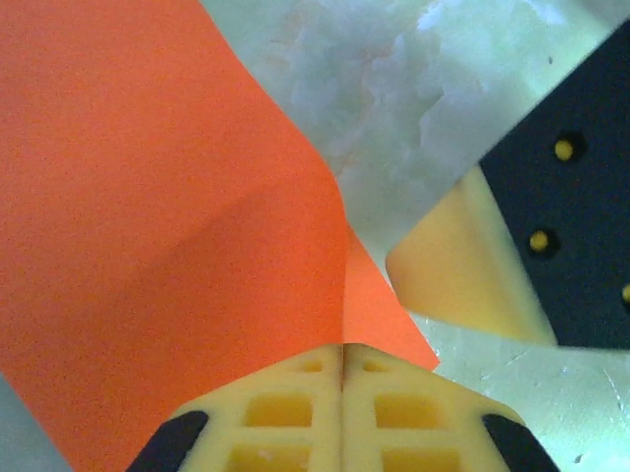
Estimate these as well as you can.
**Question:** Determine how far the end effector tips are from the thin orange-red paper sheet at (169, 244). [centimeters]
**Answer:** 6.1 cm

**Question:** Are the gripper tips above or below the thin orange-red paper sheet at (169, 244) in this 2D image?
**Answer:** below

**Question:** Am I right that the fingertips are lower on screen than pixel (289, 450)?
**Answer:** no

